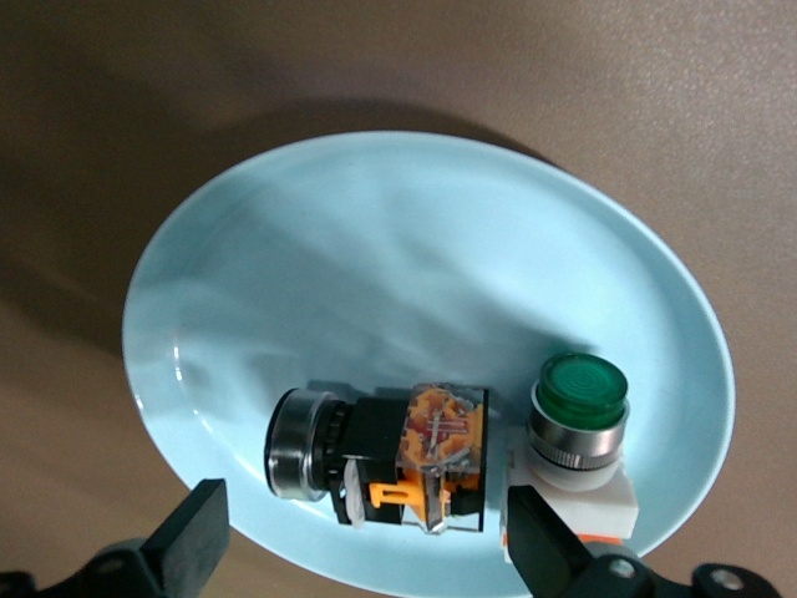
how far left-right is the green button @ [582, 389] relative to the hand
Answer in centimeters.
Right 5.9 cm
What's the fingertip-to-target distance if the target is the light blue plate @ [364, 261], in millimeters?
79 mm
